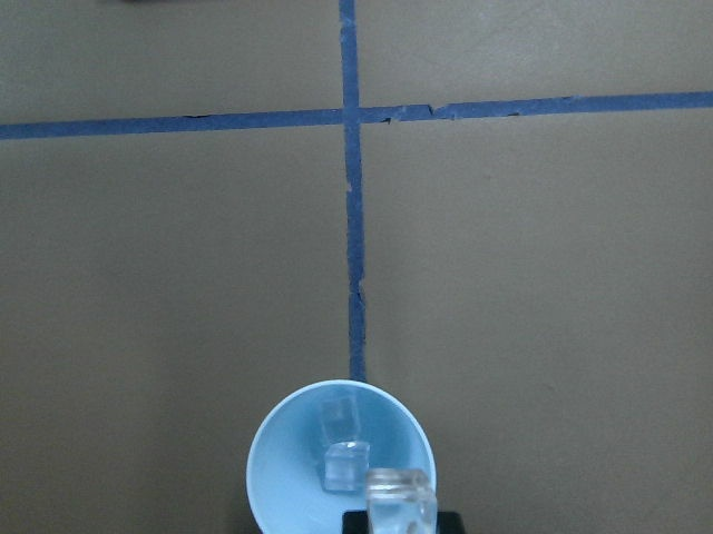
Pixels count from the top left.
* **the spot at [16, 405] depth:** 30.1 cm
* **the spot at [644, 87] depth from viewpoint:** 30.4 cm
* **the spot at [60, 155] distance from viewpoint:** 31.8 cm
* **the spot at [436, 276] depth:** 29.8 cm
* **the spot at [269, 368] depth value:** 29.7 cm
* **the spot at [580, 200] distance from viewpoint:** 29.8 cm
